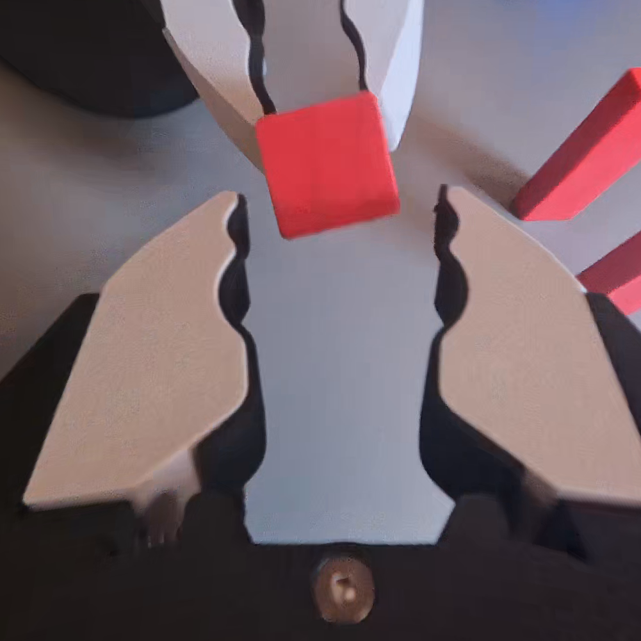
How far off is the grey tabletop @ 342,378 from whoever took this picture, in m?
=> 0.21m
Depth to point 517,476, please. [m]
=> 0.07m
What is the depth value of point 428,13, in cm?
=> 29cm
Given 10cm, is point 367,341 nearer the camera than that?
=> nope
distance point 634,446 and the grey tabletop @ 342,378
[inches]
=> 6in
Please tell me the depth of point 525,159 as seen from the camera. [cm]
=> 26cm
